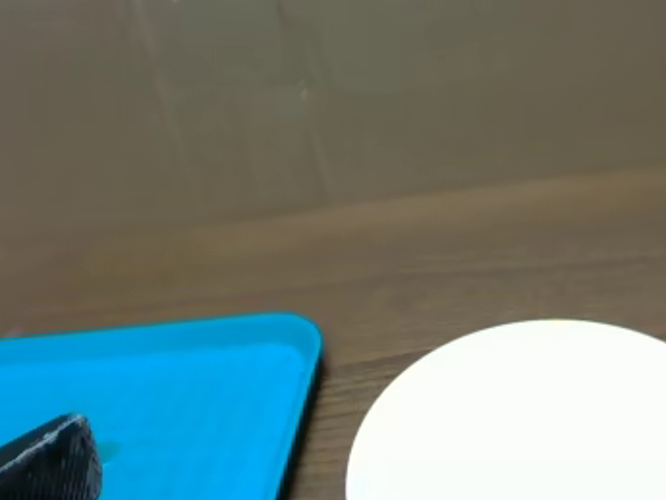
Q1. Tell me by how much the point at <107, 130> is farther from the camera than the point at <483, 416>.
A1. Close to 33.1cm.

